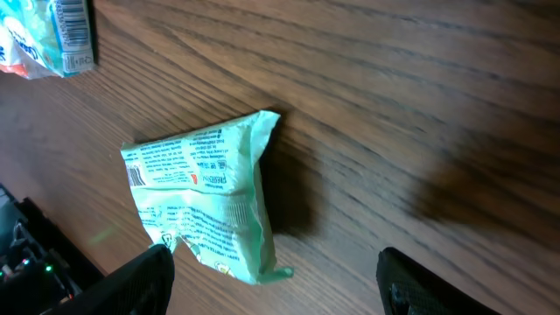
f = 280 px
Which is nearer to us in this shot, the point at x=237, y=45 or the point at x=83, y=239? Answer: The point at x=237, y=45, I think.
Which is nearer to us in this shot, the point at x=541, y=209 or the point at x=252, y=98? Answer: The point at x=541, y=209, I think.
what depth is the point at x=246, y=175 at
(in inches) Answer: Around 4.5 inches.
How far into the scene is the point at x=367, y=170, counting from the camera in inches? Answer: Maybe 4.2 inches.
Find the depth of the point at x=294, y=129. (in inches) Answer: The depth is 4.7 inches.
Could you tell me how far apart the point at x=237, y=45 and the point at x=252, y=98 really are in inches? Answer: Roughly 0.9 inches in a straight line.
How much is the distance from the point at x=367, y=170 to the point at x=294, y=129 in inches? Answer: Best guess: 1.3 inches.
